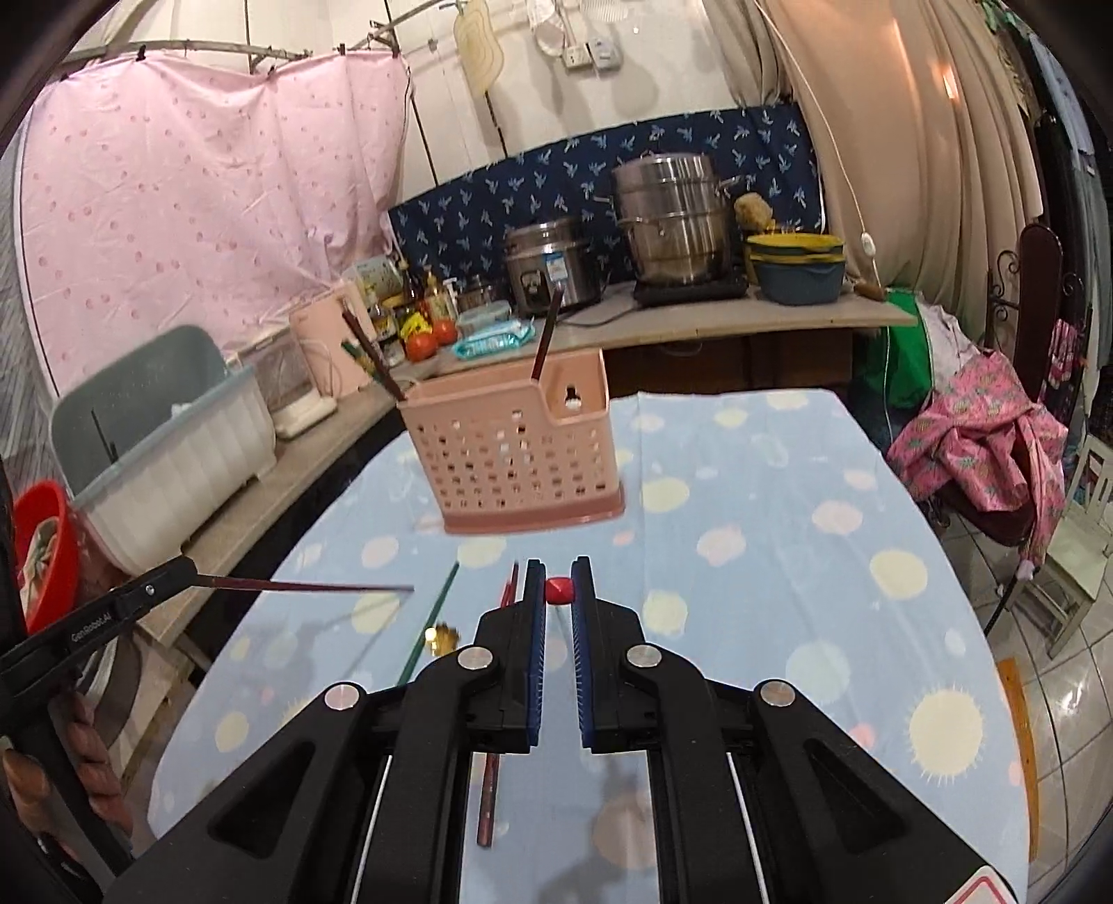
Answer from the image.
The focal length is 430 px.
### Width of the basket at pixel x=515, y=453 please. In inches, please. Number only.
7.1

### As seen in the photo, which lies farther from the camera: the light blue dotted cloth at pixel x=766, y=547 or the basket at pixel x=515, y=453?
basket

